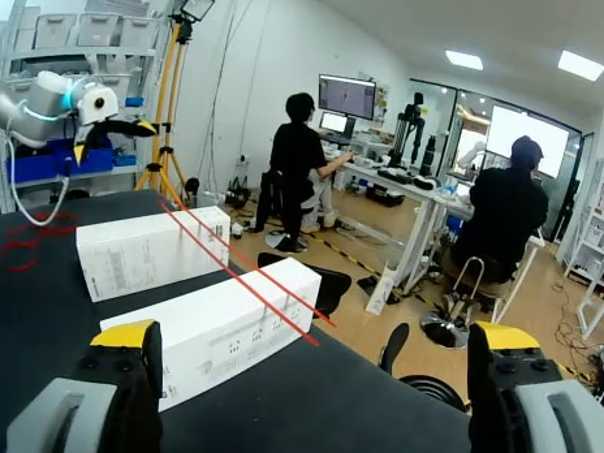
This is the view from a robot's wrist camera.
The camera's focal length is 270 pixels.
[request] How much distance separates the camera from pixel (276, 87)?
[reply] About 294.0 centimeters.
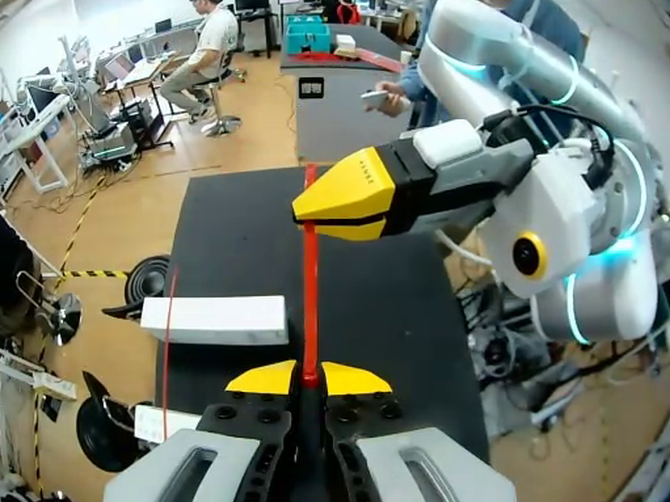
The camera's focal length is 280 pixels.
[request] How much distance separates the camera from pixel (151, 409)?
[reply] About 33.4 centimeters.
